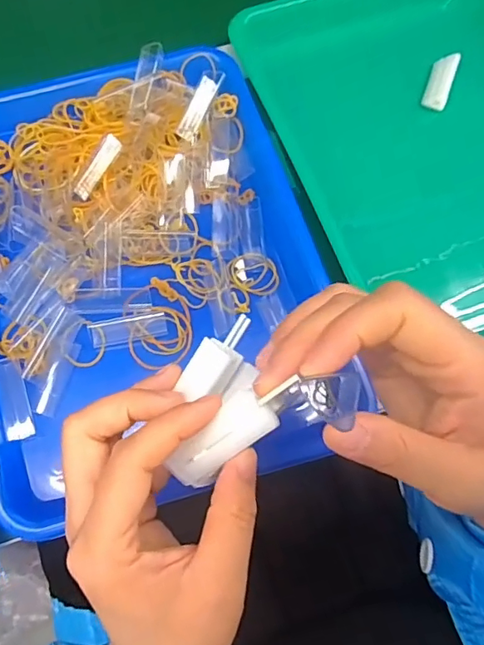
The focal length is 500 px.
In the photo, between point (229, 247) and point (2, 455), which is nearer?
point (2, 455)

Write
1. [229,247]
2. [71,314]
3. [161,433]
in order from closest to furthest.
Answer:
[161,433]
[71,314]
[229,247]

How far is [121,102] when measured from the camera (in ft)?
1.270

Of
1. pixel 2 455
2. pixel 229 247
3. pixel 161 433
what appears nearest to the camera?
pixel 161 433

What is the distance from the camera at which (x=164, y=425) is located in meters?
0.189

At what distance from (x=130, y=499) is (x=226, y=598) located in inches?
2.22

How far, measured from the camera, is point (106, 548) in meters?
0.176

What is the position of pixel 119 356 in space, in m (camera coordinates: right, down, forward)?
(-0.089, 0.024, 0.341)

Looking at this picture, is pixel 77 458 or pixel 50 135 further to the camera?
pixel 50 135

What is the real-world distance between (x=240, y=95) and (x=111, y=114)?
0.340ft

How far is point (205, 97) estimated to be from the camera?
15.35 inches

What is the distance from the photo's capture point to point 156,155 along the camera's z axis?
0.376m

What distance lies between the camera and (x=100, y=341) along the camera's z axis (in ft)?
1.118

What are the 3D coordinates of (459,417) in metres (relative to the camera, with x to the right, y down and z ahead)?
(0.079, 0.035, 0.201)

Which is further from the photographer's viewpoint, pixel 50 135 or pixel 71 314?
pixel 50 135

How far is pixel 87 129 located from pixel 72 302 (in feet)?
0.468

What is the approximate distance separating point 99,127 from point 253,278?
171 millimetres

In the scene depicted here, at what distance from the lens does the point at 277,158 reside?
380 millimetres

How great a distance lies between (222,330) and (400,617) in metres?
0.234

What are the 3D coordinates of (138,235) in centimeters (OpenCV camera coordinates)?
(-8.0, -6.6, 36.5)

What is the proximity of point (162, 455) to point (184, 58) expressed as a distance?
1.142 feet

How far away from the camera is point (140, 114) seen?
373 mm

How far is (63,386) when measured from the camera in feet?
1.073
